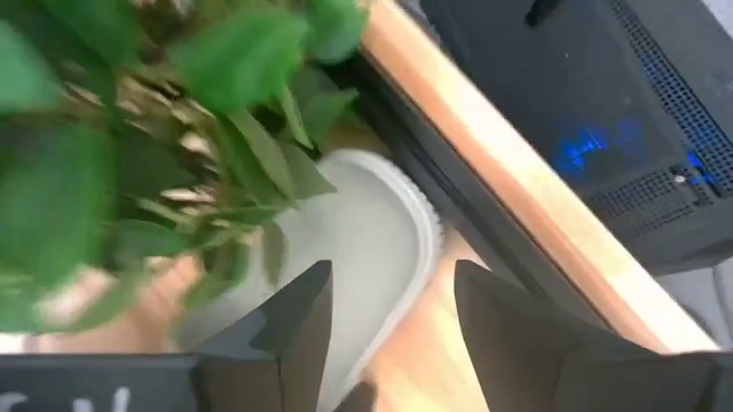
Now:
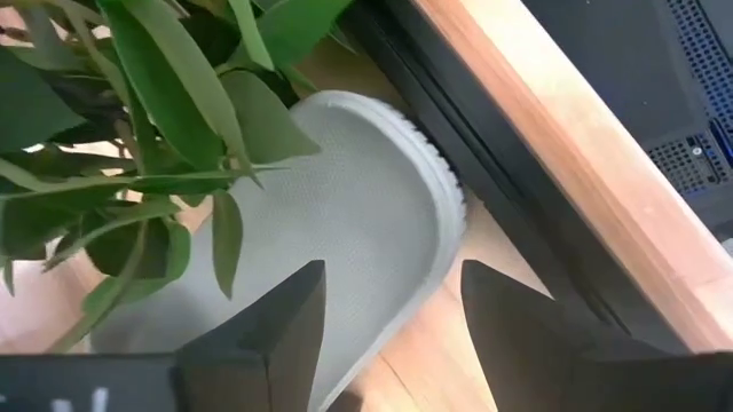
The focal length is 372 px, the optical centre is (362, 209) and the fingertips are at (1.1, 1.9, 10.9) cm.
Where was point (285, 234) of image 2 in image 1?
[315, 248]
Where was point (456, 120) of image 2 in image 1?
[433, 170]
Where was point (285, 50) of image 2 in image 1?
[314, 129]
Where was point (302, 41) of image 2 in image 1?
[324, 123]
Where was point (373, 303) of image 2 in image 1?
[375, 301]
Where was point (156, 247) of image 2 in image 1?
[227, 260]
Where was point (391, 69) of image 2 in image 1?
[384, 133]
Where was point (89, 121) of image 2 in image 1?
[196, 178]
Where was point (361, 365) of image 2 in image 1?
[367, 357]
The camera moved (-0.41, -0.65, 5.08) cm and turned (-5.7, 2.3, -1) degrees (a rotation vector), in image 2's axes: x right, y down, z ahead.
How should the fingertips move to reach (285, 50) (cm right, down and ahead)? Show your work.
In image 1: (314, 129)
Lens distortion: small
With the camera's turn undone = (314, 129) rotated by (5.7, -2.3, 1) degrees = (299, 88)
Parallax in y = 88 - 50 = 38 px
Pixels from centre = 88 - 209 = -121 px
Depth = (focal length * move down - pixels from centre * move ahead) / parallax = (372 * (-0.65) - (-121) * 5.08) / 38 = (-241.8 - (-614.68)) / 38 = 372.88 / 38 = 9.8 cm
Right of the camera = (x - centre x) * depth / focal length = (285 - 362) * 9.8 / 372 = -2.0 cm
Down from the camera = (y - centre y) * depth / focal length = (50 - 209) * 9.8 / 372 = -4.2 cm
From the fingertips = (right, down, depth) - fingertips = (-2.0, -4.2, 9.8) - (1.1, 1.9, 10.9) = (-3.1, -6.1, -1.1) cm
Between the fingers? no
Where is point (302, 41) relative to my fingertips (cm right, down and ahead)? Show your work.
In image 1: (324, 123)
Lens distortion: small
With the camera's turn undone = (324, 123) rotated by (5.7, -2.3, 1) degrees = (309, 82)
Parallax in y = 82 - 41 = 41 px
Pixels from centre = 82 - 209 = -127 px
Depth = (focal length * move down - pixels from centre * move ahead) / parallax = (372 * (-0.65) - (-127) * 5.08) / 41 = (-241.8 - (-645.16)) / 41 = 403.36 / 41 = 9.8 cm
Right of the camera = (x - centre x) * depth / focal length = (302 - 362) * 9.8 / 372 = -1.6 cm
Down from the camera = (y - centre y) * depth / focal length = (41 - 209) * 9.8 / 372 = -4.4 cm
From the fingertips = (right, down, depth) - fingertips = (-1.6, -4.4, 9.8) - (1.1, 1.9, 10.9) = (-2.7, -6.3, -1.1) cm
Between the fingers? no
